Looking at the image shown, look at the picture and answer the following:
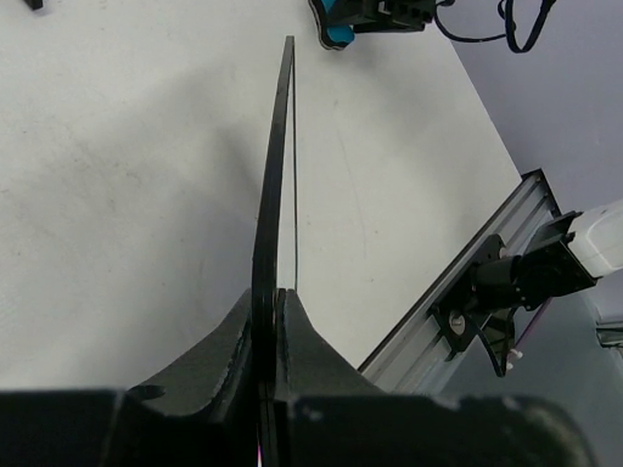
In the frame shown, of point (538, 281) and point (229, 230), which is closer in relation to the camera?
point (229, 230)

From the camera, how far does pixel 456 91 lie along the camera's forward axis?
2.401 ft

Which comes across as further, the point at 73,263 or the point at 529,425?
the point at 73,263

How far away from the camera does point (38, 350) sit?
0.993 ft

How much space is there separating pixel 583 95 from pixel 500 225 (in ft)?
0.793

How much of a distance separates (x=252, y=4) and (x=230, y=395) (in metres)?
0.516

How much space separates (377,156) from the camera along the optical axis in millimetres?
576

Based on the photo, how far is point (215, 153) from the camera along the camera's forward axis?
43.2 cm

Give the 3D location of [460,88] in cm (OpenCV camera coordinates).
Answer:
(22.7, -22.2, 74.3)

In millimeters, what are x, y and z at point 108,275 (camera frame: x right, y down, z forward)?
(-149, 31, 345)

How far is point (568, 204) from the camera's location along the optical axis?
827mm

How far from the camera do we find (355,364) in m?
0.474

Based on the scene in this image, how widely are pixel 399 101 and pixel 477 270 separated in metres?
0.240

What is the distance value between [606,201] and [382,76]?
1.460 ft

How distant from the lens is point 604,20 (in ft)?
2.257

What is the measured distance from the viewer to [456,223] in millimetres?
647

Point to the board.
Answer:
(274,180)

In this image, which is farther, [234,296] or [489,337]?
[489,337]
